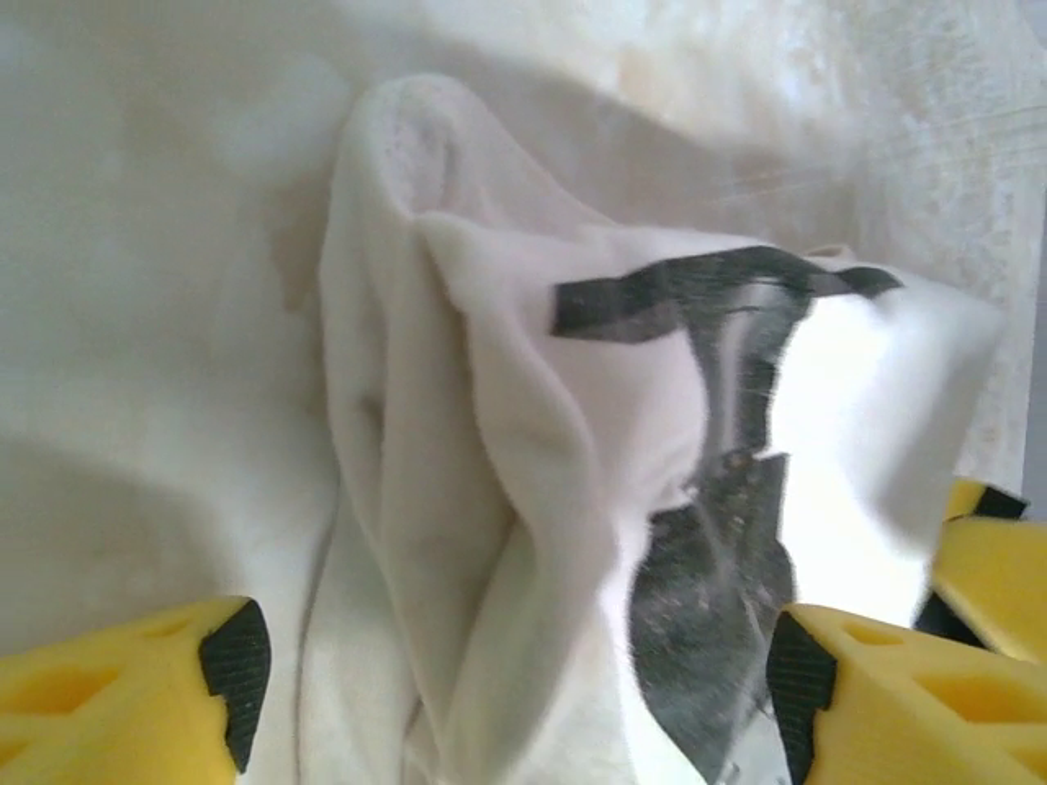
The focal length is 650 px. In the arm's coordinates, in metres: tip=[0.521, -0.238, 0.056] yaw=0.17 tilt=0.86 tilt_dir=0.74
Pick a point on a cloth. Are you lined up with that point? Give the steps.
Cloth: pixel (692, 399)
Spot straight below the gripper: (518, 632)
Gap right in the picture ~ 0.038 m
Gap up in the picture ~ 0.033 m
Picture right, in the arm's axes = (cos(yaw), sin(yaw)) = (cos(0.17), sin(0.17)) = (0.986, 0.169)
Picture up, in the arm's axes = (-sin(yaw), cos(yaw)) = (-0.169, 0.986)
Move = gap right * picture right + gap up * picture up = 0.038 * (0.986, 0.169) + 0.033 * (-0.169, 0.986) = (0.032, 0.039) m
Target = tip + move = (0.521, -0.238) + (0.032, 0.039) = (0.553, -0.199) m
Length of the move = sqrt(0.032**2 + 0.039**2) = 0.050 m
Lined up (within 0.02 m)? 0.050 >= 0.02, so no
